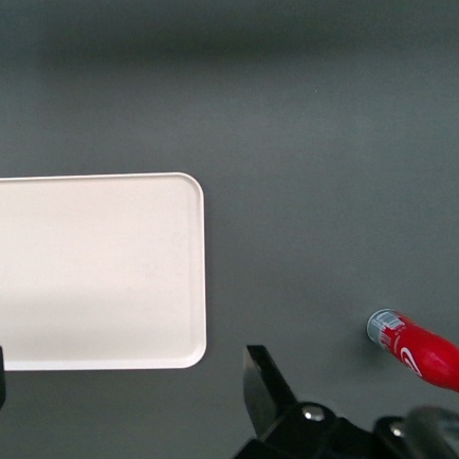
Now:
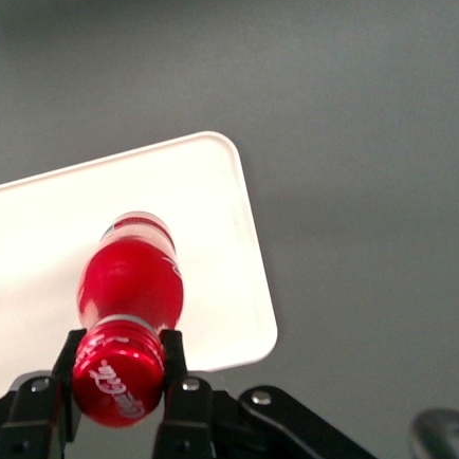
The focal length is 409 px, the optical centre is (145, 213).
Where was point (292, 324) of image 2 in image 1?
[219, 344]
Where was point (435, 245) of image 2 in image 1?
[344, 303]
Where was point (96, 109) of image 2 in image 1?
[99, 135]
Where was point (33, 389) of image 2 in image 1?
on the gripper
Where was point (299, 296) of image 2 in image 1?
[229, 322]
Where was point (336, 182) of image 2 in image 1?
[276, 235]
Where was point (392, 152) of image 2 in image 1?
[323, 222]
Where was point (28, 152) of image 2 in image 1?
[36, 157]
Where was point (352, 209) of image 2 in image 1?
[284, 260]
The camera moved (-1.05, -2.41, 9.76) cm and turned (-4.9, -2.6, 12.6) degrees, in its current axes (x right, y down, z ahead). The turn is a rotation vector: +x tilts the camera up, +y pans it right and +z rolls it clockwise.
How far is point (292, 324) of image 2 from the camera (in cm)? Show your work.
Same point in image 1: (219, 344)
Lens distortion: small
Without the rotation = (219, 344) rotated by (4.9, 2.6, -12.6) degrees = (259, 287)
Disparity in y = 287 - 324 = -37 px
Pixels from centre = 287 - 213 = 74 px
Depth = (focal length × move down - pixels from centre × move ahead) / disparity = (409 × (-2.41) - 74 × 9.76) / (-37) = (-985.69 - 722.24) / (-37) = -1707.93 / (-37) = 46.2 cm
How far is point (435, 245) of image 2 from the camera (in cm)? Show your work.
Same point in image 1: (344, 303)
Lens distortion: small
Without the rotation = (344, 303) rotated by (4.9, 2.6, -12.6) degrees = (376, 221)
Disparity in x = 376 - 435 = -59 px
Pixels from centre = 376 - 145 = 231 px
Depth = (focal length × move right - pixels from centre × move ahead) / disparity = (409 × (-1.05) - 231 × 9.76) / (-59) = (-429.45 - 2254.56) / (-59) = -2684.01 / (-59) = 45.5 cm
